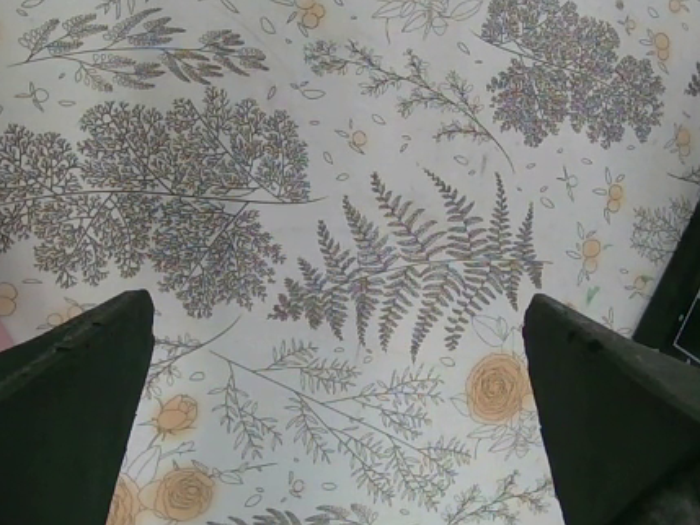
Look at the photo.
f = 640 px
<question>What is the depth value of pixel (180, 463) (inches)? Just the number.</question>
<answer>12.2</answer>
<question>Is pixel (656, 160) nearer to the point the photo was taken from than pixel (232, 48)?</question>
<answer>No</answer>
<question>Is it more than 10 inches from the camera to pixel (390, 480)?</question>
<answer>Yes</answer>
